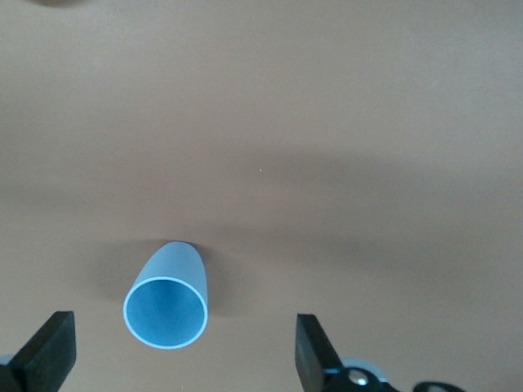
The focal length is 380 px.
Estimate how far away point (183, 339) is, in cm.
36.1
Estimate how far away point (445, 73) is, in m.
0.384
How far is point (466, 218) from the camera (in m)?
0.427
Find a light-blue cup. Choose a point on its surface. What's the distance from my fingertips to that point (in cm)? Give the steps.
Where the fingertips would meet: pixel (188, 323), depth ≈ 16.4 cm
Light-blue cup: pixel (165, 308), depth ≈ 40.4 cm
Ahead = object depth - fingertip depth = 40.4 - 16.4 = 24.0 cm
Right of the fingertips ≈ -4.1 cm
Down from the fingertips ≈ 7.2 cm
Straight-line distance = √(ahead² + right² + down²) = √(24.0² + (-4.1)² + 7.2²) = 25.4 cm
